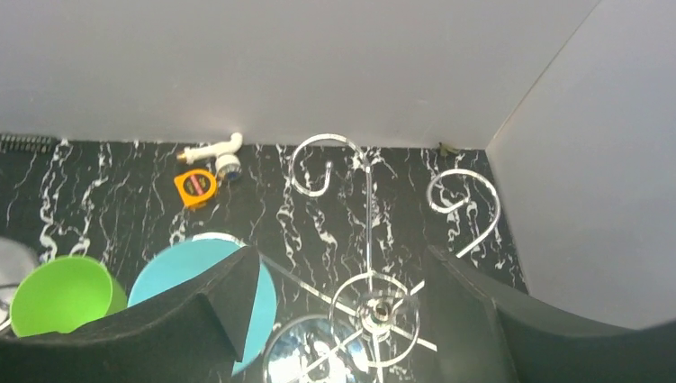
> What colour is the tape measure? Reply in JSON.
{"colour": "orange"}
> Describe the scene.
A metal rack with curled arms and a ring around its centre stands on a black, white-veined marble-look surface, with plain pale walls behind and to the right. A green cup and a light blue round item are on the left, and an orange tape measure and a white tap-like fitting lie further back. Two dark gripper fingers reach in from the bottom of the view.
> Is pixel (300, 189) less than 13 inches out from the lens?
No
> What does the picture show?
It shows a gripper's dark fingers over a curled metal rack and a few colourful items on a black marble-look surface.
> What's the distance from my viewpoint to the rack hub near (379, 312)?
~21.7 inches
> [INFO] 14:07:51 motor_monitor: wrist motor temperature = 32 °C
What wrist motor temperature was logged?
The logged wrist motor temperature was 32 °C.
